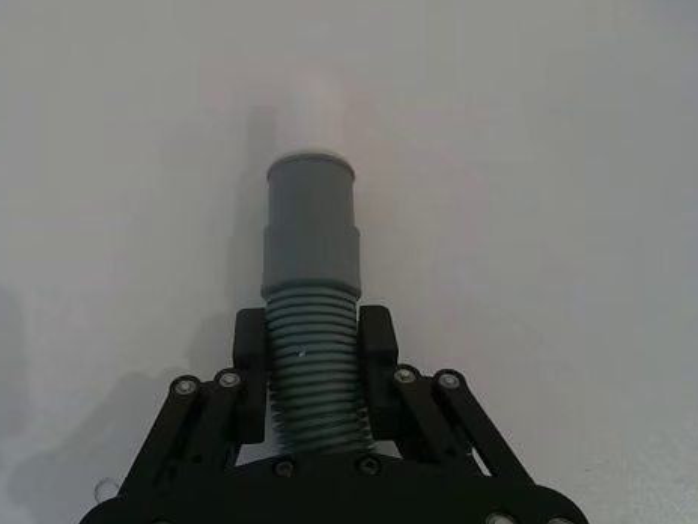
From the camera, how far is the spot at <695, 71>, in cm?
Looks like 21.9cm.

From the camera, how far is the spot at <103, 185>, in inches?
8.0in from the camera.

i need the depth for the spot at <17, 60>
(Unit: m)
About 0.229m.

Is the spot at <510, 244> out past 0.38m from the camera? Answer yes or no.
No.

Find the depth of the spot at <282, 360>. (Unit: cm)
Close to 15.9cm.

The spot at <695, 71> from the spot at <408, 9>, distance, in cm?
10.5cm or so.

